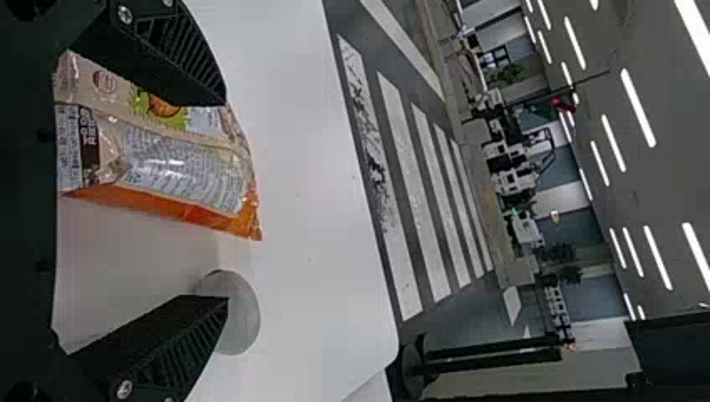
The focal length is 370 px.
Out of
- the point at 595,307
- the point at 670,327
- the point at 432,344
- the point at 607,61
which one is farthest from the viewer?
the point at 595,307

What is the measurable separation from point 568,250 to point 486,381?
13.300 meters

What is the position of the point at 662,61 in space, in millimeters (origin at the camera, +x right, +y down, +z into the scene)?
(3486, -1601, 4171)

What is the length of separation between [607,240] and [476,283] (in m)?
10.480

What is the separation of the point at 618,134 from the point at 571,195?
7772 mm

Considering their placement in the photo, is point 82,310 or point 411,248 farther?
point 411,248

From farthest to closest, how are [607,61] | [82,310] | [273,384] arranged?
[607,61] > [273,384] > [82,310]

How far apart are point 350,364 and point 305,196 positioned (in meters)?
0.240

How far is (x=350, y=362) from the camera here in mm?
499

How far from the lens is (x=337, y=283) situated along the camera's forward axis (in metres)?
0.521

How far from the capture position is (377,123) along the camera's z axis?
3155 mm

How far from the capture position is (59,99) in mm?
208

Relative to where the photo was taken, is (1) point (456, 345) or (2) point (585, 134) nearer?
(1) point (456, 345)

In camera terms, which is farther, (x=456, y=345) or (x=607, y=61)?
(x=607, y=61)

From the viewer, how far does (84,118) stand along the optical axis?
21.7 centimetres

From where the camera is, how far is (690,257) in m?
5.271

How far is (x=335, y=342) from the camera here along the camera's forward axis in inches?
18.90

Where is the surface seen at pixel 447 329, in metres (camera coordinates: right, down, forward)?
(0.772, 1.150, 3.214)

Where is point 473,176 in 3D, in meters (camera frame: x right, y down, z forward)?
(2.089, -0.423, 6.766)

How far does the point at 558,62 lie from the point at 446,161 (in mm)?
7593

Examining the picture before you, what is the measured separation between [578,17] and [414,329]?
7.405 meters

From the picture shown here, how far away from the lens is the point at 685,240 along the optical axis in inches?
206.32

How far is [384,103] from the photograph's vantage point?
348.1 centimetres
